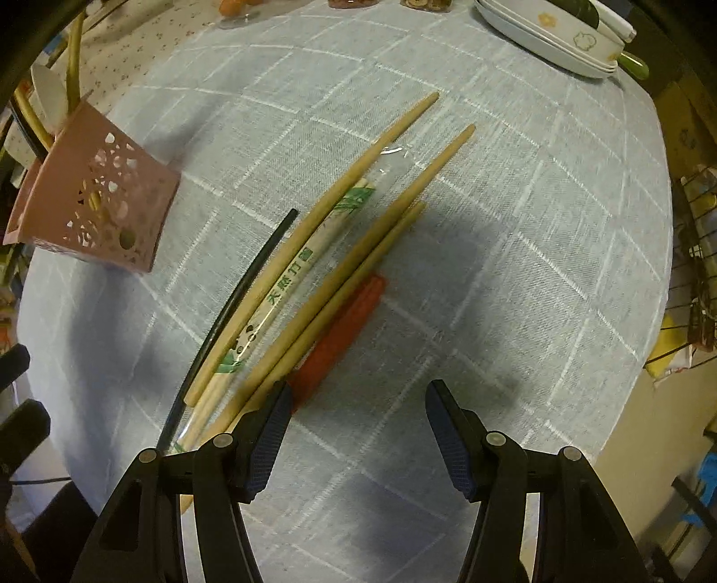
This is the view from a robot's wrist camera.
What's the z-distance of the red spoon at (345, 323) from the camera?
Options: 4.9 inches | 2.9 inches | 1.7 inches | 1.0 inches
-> 4.9 inches
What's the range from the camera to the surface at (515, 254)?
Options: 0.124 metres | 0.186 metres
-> 0.124 metres
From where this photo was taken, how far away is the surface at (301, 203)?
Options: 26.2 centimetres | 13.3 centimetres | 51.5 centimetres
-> 13.3 centimetres
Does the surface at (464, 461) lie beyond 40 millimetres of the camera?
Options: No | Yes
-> Yes
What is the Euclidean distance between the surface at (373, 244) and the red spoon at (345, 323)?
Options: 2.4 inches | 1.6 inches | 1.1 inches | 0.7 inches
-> 1.6 inches
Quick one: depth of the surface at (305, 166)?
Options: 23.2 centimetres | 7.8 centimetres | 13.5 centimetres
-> 13.5 centimetres
